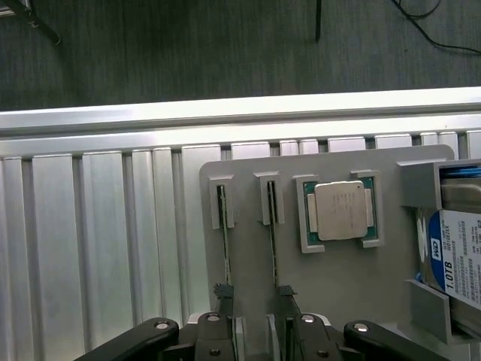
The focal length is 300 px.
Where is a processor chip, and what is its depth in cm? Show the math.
Pixel: (340, 199)
Edge pixels: (339, 182), (343, 238)
Size in pixels = √((343 − 339)² + (238 − 182)²) = 56 px
Real size ≈ 4.2 cm
Distance = focal length × real size / size in pixels = 300 × 4.2 / 56 = 22.5 cm
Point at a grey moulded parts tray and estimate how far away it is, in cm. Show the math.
Pixel: (349, 281)
Edge pixels: (206, 260), (416, 244)
Size in pixels = √((416 − 206)² + (260 − 244)²) = 211 px
Real size ≈ 17.0 cm
Distance = focal length × real size / size in pixels = 300 × 17.0 / 211 = 24.2 cm
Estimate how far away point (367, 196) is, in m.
0.224
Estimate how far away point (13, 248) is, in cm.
23.4
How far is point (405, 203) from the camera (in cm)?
23.4
